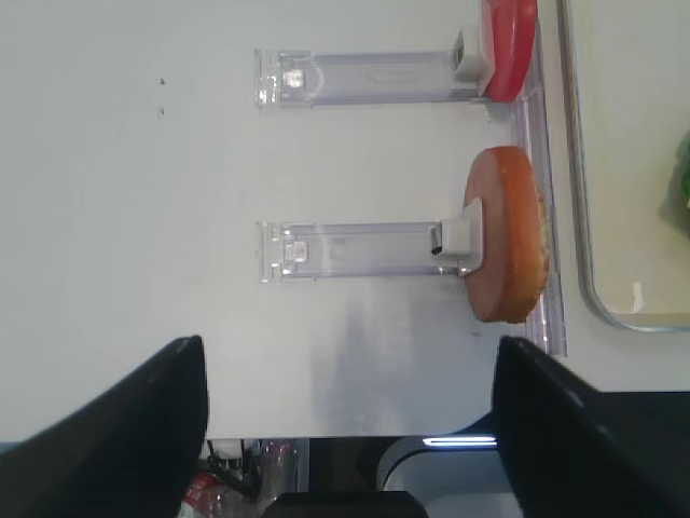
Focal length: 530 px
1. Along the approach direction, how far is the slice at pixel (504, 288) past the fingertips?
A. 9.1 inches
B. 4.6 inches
B
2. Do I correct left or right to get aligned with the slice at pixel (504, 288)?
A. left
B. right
B
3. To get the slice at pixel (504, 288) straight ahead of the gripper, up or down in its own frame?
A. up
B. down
B
